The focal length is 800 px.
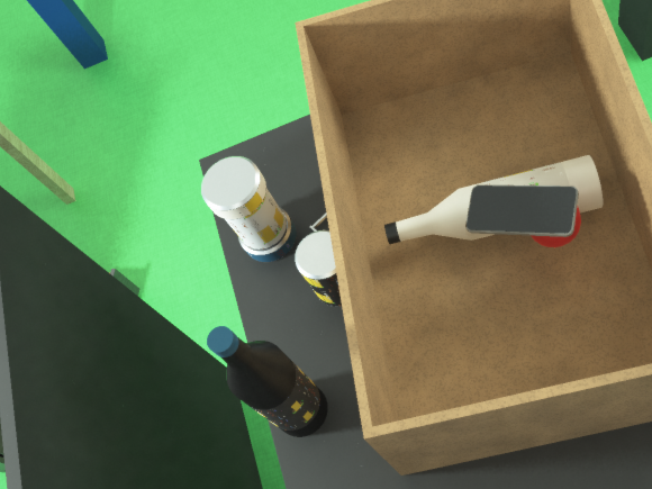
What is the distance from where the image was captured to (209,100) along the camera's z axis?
8.585 ft

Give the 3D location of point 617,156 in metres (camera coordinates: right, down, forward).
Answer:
(0.407, -0.122, 1.106)

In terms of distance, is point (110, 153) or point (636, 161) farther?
point (110, 153)

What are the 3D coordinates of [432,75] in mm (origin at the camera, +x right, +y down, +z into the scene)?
(168, -266, 1267)

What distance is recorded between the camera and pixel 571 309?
1.078 m

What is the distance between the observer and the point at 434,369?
109.4cm

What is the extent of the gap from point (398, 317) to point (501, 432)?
0.871ft

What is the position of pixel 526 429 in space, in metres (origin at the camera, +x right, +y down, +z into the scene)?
(0.235, 0.217, 0.931)

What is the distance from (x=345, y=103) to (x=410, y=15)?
0.205m

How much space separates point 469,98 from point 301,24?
30.3 centimetres

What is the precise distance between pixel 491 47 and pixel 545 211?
1.107ft

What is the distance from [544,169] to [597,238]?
0.408 ft

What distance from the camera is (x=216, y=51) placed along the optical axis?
2703 millimetres

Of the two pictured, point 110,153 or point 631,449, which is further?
point 110,153

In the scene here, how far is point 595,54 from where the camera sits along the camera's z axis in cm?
108.7

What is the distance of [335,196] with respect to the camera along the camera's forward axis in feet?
3.360

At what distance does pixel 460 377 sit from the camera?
1079 millimetres

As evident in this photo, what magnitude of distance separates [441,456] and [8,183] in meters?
2.119

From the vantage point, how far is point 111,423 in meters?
1.345

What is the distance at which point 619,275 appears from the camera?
3.545 feet
